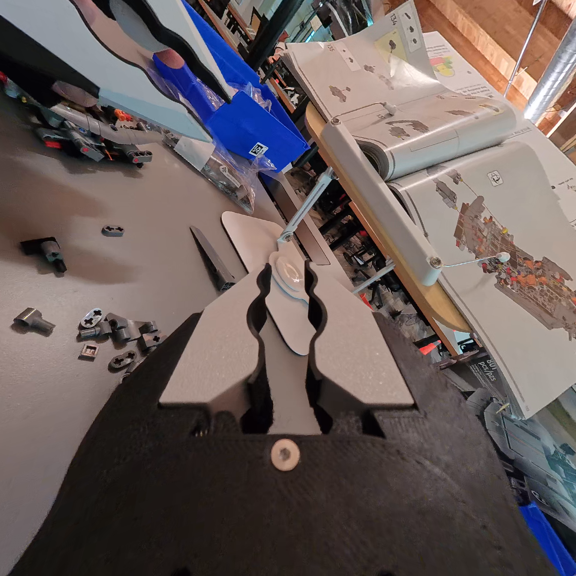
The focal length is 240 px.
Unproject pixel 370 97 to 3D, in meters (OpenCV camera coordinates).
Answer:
(0.107, -0.247, 0.314)

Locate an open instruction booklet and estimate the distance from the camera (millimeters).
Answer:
(420, 94), 326 millimeters

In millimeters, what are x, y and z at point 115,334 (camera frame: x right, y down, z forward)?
(-115, 31, 161)

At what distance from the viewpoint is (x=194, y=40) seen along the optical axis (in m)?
0.144

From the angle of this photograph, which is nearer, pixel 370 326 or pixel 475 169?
pixel 370 326

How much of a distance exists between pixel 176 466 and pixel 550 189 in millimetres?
426

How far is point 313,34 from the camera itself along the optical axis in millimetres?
3215

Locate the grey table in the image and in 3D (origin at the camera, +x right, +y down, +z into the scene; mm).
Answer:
[140, 203], at (-146, -84, 239)

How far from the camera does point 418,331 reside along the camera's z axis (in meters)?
4.502

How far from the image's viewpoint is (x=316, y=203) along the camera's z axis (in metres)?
4.243

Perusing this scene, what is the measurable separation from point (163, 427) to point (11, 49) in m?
0.176

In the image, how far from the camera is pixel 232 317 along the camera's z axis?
91 mm

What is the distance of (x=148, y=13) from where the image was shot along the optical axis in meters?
0.130

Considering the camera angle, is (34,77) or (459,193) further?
(459,193)

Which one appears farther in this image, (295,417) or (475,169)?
(475,169)

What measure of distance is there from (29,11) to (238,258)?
22.7cm

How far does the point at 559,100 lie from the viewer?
114.60 inches

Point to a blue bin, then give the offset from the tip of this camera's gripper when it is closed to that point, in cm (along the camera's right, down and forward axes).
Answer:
(249,125), offset (-7.1, -28.0, 28.5)

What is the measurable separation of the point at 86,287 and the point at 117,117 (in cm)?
20.3

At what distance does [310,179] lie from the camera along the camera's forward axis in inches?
159.39
